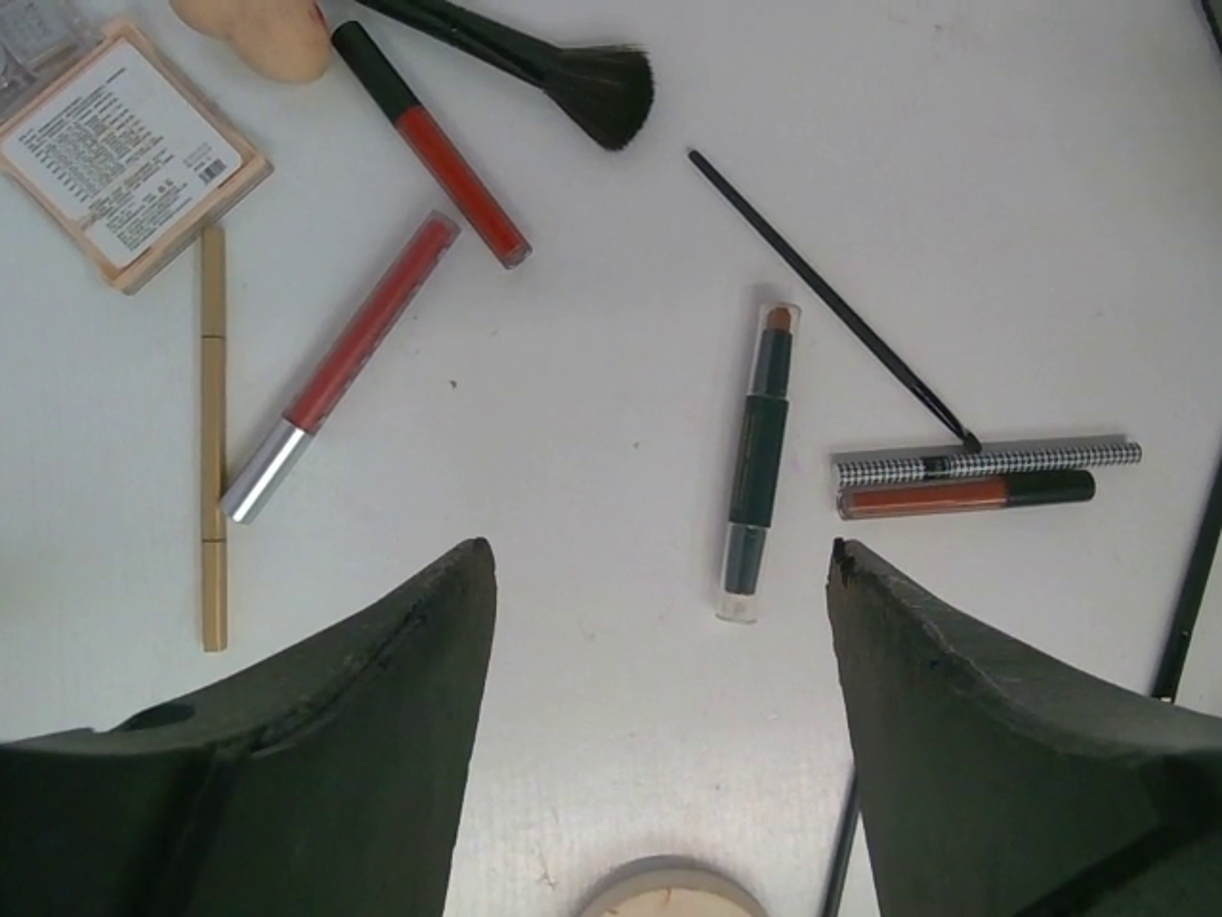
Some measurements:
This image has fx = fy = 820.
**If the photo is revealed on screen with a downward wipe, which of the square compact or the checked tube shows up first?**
the square compact

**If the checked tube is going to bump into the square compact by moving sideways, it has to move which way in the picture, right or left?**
left

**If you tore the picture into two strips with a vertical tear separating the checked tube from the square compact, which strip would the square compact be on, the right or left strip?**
left

